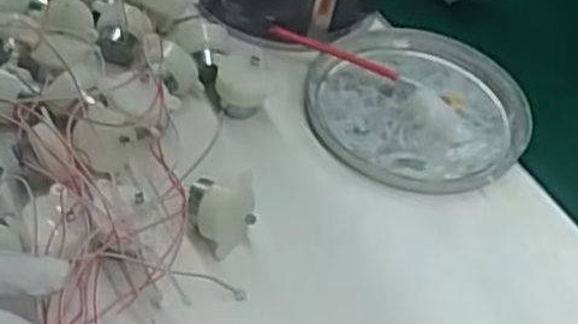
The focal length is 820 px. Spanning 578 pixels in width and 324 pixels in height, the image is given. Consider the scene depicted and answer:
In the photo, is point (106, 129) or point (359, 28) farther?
point (359, 28)

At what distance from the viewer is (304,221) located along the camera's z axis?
1.446 feet

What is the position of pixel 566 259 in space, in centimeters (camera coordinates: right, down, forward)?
(14.1, 5.1, 43.9)

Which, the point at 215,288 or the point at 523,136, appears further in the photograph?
the point at 523,136

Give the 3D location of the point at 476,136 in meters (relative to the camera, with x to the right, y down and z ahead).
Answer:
(0.109, -0.015, 0.505)

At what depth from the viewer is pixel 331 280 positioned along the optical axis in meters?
0.41

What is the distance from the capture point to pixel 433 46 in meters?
0.55

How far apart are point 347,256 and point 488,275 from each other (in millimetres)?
70

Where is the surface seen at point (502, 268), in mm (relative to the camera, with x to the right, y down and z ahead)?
(107, 54, 430)

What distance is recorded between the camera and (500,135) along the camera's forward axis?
510mm

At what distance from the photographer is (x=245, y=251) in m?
0.42

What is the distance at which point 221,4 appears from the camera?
517 millimetres

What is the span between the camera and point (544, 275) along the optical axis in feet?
1.40

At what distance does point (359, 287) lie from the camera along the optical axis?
412mm

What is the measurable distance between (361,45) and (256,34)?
0.226 ft

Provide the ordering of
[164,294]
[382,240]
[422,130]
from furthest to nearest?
1. [422,130]
2. [382,240]
3. [164,294]

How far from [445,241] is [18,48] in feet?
0.84

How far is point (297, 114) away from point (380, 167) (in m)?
0.06

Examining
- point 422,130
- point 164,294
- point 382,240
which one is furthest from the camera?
point 422,130

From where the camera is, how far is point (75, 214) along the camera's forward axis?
1.225ft

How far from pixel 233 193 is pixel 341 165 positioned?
0.285ft

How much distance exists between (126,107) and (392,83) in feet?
0.57

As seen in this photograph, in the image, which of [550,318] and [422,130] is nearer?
[550,318]
